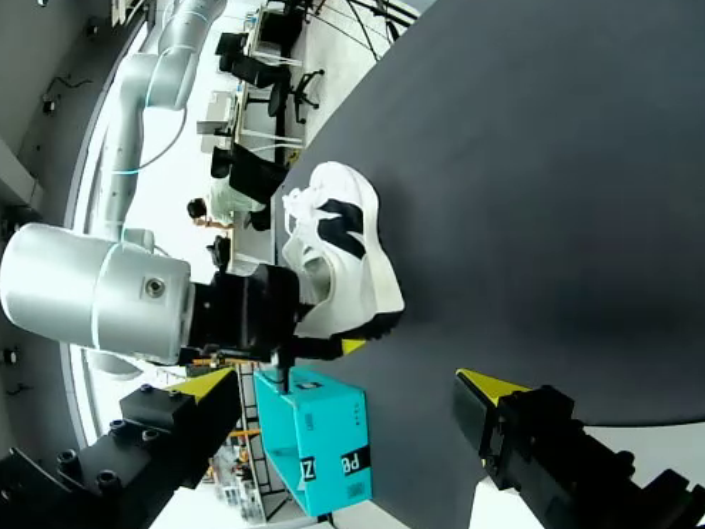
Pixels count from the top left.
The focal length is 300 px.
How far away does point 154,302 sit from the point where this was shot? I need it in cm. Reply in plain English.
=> 19.3 cm from the camera.
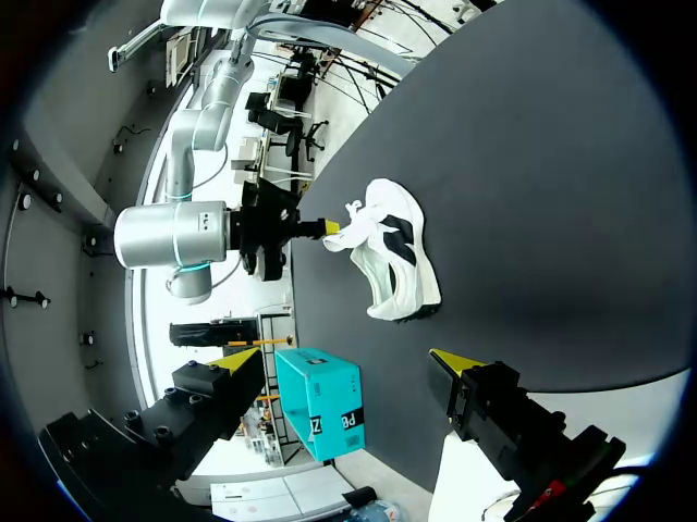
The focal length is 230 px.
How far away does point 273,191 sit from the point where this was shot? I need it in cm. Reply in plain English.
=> 222.6 cm from the camera.
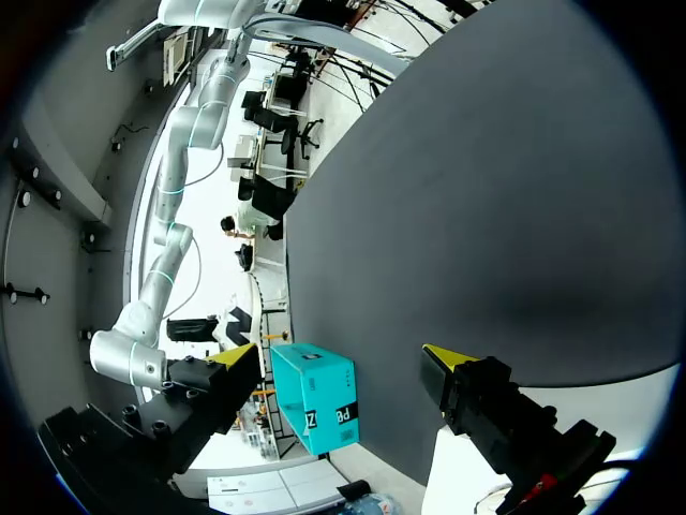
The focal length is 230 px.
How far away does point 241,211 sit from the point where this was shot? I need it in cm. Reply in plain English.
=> 238.9 cm from the camera.
